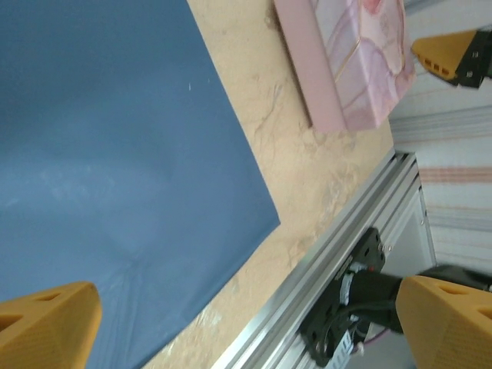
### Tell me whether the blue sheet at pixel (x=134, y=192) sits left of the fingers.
Yes.

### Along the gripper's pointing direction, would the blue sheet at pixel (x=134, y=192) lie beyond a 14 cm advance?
No.

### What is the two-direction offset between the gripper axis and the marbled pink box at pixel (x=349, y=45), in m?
right by 0.094 / up by 0.065

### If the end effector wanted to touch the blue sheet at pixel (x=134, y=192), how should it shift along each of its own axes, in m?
left by 0.077 / down by 0.025 / forward by 0.113

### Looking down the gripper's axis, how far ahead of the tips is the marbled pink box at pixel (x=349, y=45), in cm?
22.7

